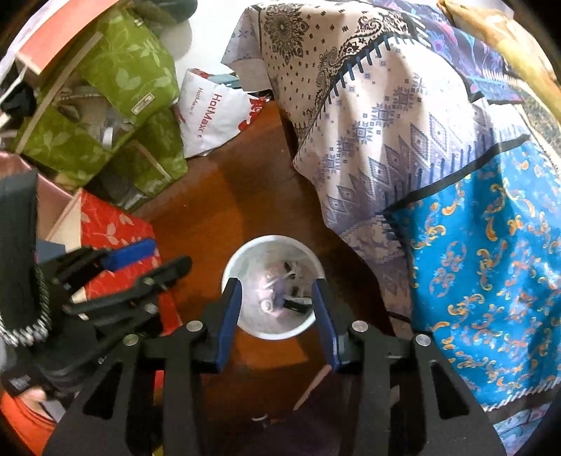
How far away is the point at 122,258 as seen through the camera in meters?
0.15

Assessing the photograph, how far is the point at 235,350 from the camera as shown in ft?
1.74

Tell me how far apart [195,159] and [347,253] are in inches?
24.55

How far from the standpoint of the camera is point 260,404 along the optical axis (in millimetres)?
469

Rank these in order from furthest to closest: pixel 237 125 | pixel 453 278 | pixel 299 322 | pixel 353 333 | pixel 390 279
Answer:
pixel 237 125
pixel 299 322
pixel 390 279
pixel 453 278
pixel 353 333

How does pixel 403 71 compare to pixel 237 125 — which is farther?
pixel 237 125

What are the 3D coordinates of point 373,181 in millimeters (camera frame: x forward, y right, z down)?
(162, 82, -42)

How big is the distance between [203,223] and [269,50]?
0.53 m

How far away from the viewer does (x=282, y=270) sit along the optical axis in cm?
53.3

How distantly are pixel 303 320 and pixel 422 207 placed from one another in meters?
0.30

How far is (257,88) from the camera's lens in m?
0.39

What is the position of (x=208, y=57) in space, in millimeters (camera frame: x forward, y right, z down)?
(647, -274, -724)

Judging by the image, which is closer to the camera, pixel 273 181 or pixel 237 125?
pixel 273 181

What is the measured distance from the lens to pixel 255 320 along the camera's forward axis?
0.42 m

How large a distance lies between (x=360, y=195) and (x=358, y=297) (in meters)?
0.40

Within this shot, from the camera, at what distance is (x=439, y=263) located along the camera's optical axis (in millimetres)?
128

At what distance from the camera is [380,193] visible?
0.536ft

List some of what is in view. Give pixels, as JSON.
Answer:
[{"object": "blue printed fabric", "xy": [484, 267]}]
